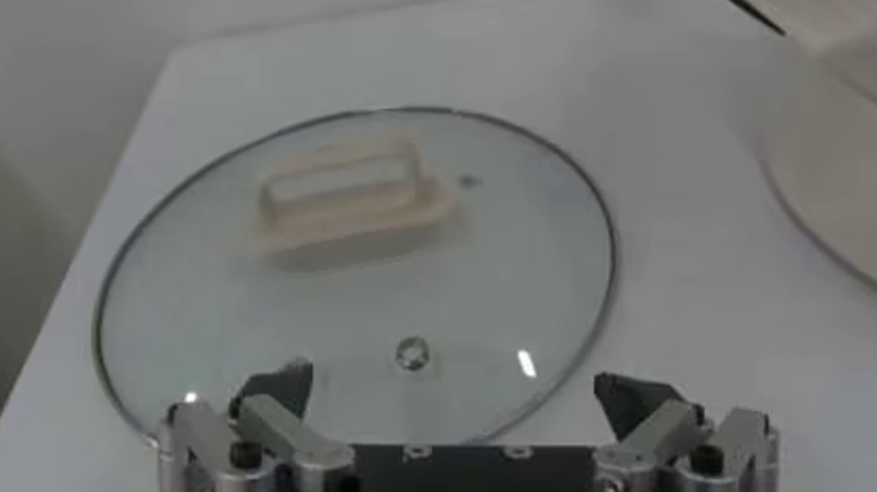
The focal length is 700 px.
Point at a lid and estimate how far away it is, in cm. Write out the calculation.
Location: (384, 248)
Opposite edges: (110, 269), (613, 280)
Apparent span = √((613 - 110)² + (280 - 269)²) = 503 px
Physical span ≈ 27.7 cm
Depth = focal length · physical span / apparent span = 700 · 27.7 / 503 = 38.5 cm
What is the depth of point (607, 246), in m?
0.361
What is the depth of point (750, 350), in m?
0.304
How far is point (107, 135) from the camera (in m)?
0.680
